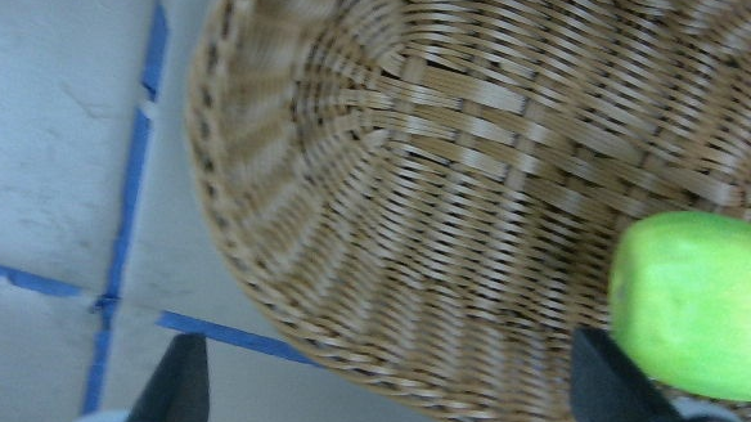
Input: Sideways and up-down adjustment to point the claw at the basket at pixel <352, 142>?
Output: left: 0.7 centimeters, up: 3.9 centimeters
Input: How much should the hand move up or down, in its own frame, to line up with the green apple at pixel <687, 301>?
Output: down: 2.2 centimeters
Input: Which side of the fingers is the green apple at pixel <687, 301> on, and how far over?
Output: right: 13.1 centimeters
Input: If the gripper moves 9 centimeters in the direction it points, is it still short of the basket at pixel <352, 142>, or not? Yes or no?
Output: yes
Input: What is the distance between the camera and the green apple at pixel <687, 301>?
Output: 24.7 centimeters
